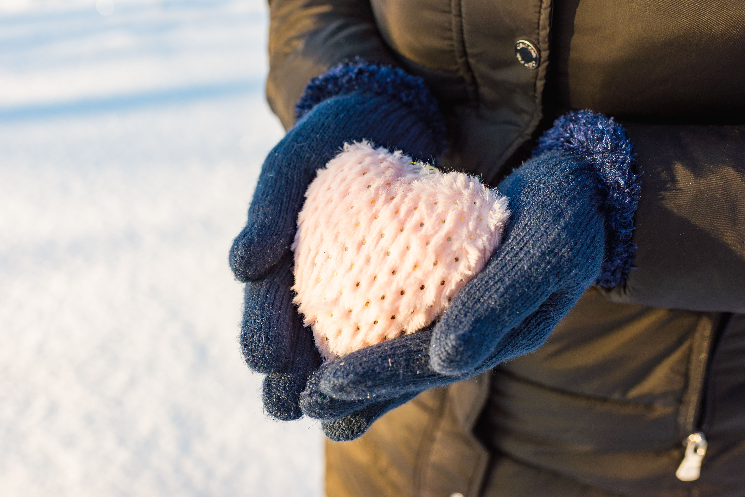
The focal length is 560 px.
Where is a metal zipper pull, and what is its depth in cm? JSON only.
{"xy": [692, 457], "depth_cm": 36.7}
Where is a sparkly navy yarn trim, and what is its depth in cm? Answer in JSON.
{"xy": [612, 181], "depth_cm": 27.6}
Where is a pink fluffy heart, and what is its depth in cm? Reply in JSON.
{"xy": [387, 245], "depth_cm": 27.2}
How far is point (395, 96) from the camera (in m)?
0.359
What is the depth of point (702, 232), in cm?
27.4
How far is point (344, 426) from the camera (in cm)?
29.1
